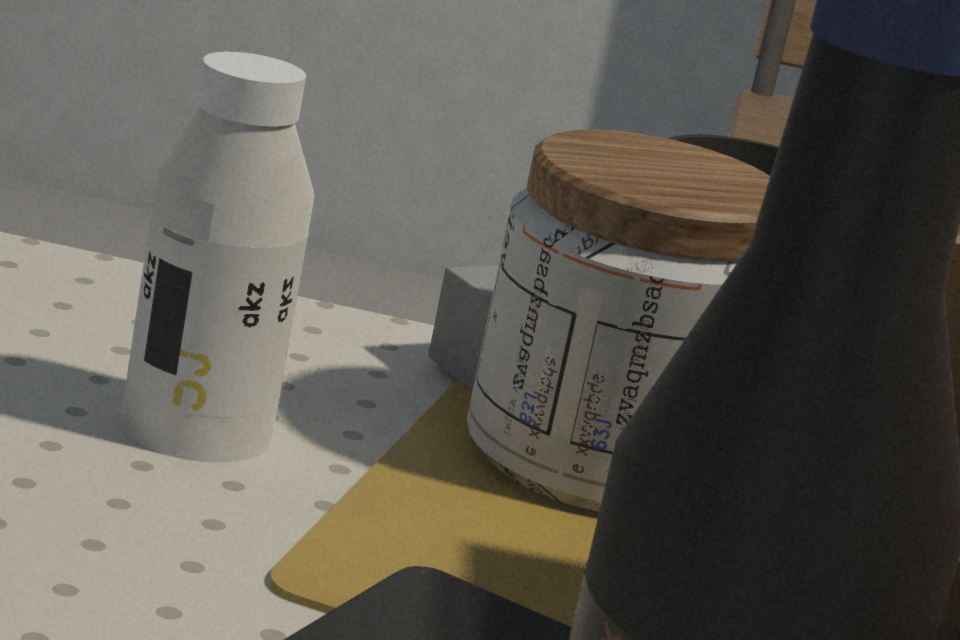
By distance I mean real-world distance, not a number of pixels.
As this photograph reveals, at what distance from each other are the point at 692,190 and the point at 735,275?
1.014 feet

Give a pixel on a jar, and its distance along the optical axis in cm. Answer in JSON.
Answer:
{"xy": [600, 296], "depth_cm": 65.2}

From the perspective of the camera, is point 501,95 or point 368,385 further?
point 501,95

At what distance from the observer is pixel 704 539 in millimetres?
349

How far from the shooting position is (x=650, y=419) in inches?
14.32

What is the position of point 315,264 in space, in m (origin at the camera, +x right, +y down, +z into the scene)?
(-0.241, -0.081, 3.265)

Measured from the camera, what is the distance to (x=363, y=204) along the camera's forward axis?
3296 millimetres

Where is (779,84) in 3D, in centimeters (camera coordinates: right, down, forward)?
(42.3, -33.2, 314.7)

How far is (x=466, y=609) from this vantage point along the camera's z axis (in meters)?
0.586

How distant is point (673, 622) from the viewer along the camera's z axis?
1.166 feet

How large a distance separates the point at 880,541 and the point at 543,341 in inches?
12.68

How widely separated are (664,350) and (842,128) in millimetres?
318

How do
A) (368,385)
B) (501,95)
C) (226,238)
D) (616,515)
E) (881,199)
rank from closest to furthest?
1. (881,199)
2. (616,515)
3. (226,238)
4. (368,385)
5. (501,95)

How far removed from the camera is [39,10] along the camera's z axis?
10.748 feet

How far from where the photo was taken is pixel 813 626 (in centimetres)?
34.9

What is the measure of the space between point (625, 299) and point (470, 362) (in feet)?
0.369

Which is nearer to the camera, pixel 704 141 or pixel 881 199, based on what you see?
pixel 881 199

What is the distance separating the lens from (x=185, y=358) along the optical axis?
0.653 meters
